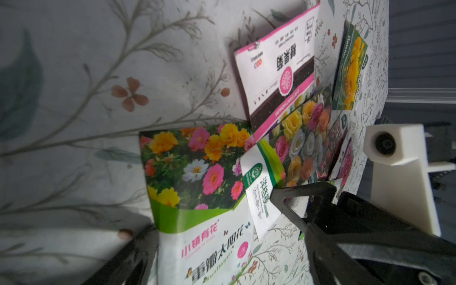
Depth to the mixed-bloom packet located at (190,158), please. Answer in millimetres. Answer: approx. 101 millimetres
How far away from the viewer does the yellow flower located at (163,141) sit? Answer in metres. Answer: approx. 0.089 metres
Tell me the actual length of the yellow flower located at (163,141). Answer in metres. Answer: approx. 0.014 metres
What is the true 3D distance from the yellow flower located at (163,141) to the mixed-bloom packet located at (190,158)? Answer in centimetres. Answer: approx. 2.0 centimetres
